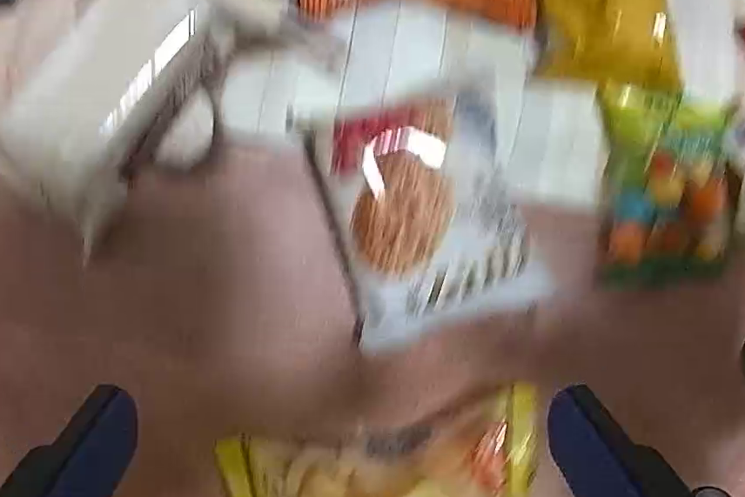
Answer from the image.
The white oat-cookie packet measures 62 millimeters across.
